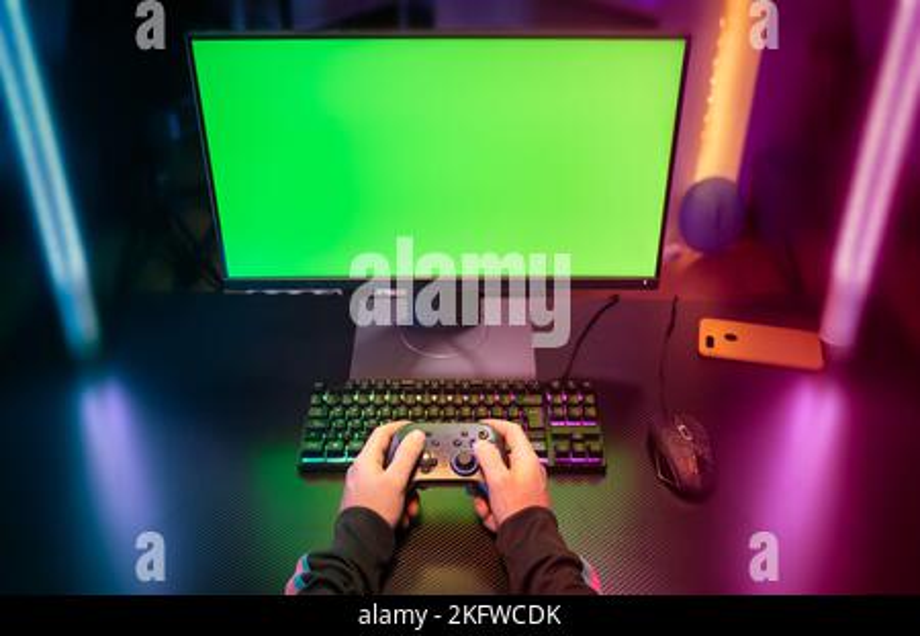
| larger of pair the monitor stand and the orange phone case | the monitor stand |
| depth at the game controller | 1.47 m |
| the mechanical keyboard near (454, 401) long side | 0.34 m |
| the orange phone case depth estimate | 1.64 m |
